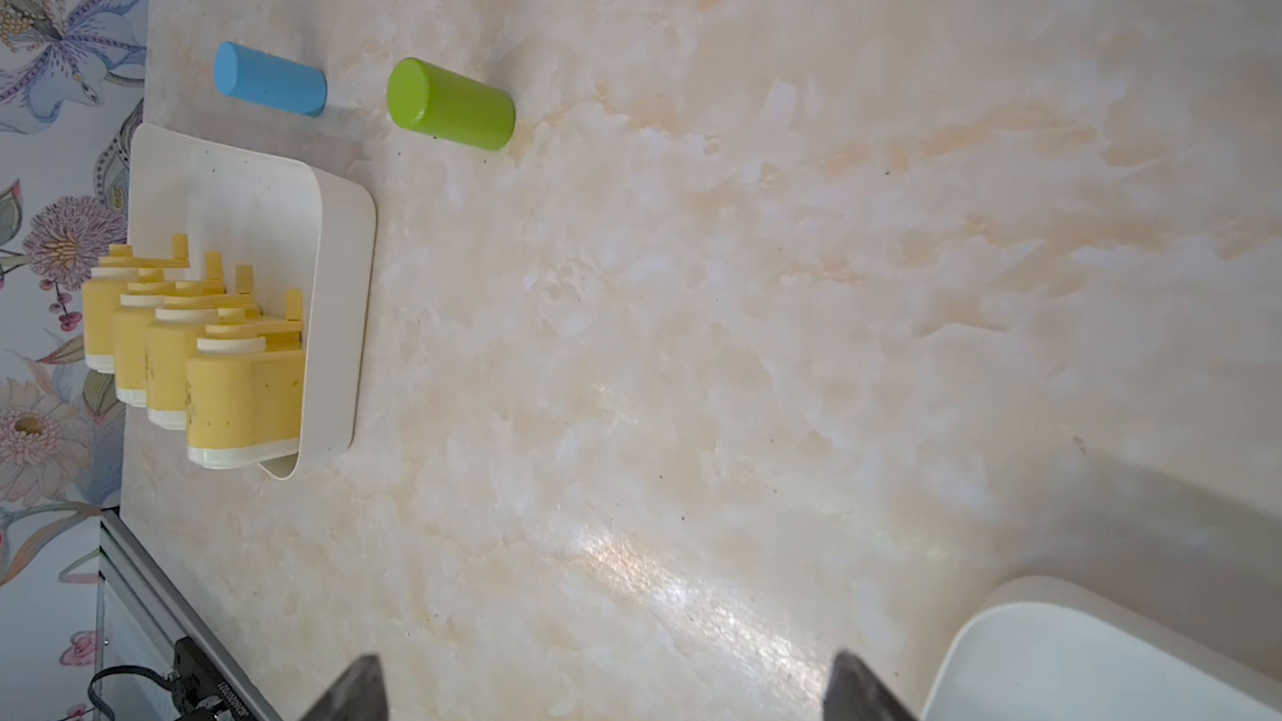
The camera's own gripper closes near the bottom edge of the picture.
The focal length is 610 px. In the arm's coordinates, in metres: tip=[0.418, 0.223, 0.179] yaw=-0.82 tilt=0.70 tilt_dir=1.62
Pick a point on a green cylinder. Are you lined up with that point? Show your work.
Green cylinder: at (438, 104)
Spot straight below the gripper: (845, 482)
Offset right in the picture: about -0.165 m
Offset up in the picture: about 0.149 m
Picture right, in the arm's axes = (cos(yaw), sin(yaw)) = (cos(-0.82), sin(-0.82)) = (0.682, -0.731)
Picture up, in the arm's axes = (-sin(yaw), cos(yaw)) = (0.731, 0.682)
Move = offset right * picture right + offset up * picture up = -0.165 * (0.682, -0.731) + 0.149 * (0.731, 0.682) = (-0.004, 0.222) m
New position = tip + move = (0.418, 0.223) + (-0.004, 0.222) = (0.414, 0.445) m
Distance to move = sqrt((-0.004)^2 + 0.222^2) = 0.222 m
Lined up (within 0.02 m)? 0.222 >= 0.02, so no
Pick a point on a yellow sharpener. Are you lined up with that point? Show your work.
Yellow sharpener: at (249, 363)
Spot straight below the gripper: (845, 482)
Offset right in the picture: about -0.309 m
Offset up in the picture: about 0.035 m
Picture right, in the arm's axes = (cos(yaw), sin(yaw)) = (cos(-0.82), sin(-0.82)) = (0.682, -0.731)
Picture up, in the arm's axes = (-sin(yaw), cos(yaw)) = (0.731, 0.682)
Move = offset right * picture right + offset up * picture up = -0.309 * (0.682, -0.731) + 0.035 * (0.731, 0.682) = (-0.185, 0.250) m
New position = tip + move = (0.418, 0.223) + (-0.185, 0.250) = (0.233, 0.473) m
Distance to move = sqrt((-0.185)^2 + 0.250^2) = 0.311 m
Lined up (within 0.02 m)? 0.311 >= 0.02, so no
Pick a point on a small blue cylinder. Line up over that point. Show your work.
Small blue cylinder: at (255, 78)
Spot straight below the gripper: (845, 482)
Offset right in the picture: about -0.329 m
Offset up in the picture: about 0.194 m
Picture right, in the arm's axes = (cos(yaw), sin(yaw)) = (cos(-0.82), sin(-0.82)) = (0.682, -0.731)
Picture up, in the arm's axes = (-sin(yaw), cos(yaw)) = (0.731, 0.682)
Move = offset right * picture right + offset up * picture up = -0.329 * (0.682, -0.731) + 0.194 * (0.731, 0.682) = (-0.083, 0.373) m
New position = tip + move = (0.418, 0.223) + (-0.083, 0.373) = (0.335, 0.596) m
Distance to move = sqrt((-0.083)^2 + 0.373^2) = 0.382 m
Lined up to begin with (within 0.02 m)? 0.382 >= 0.02, so no
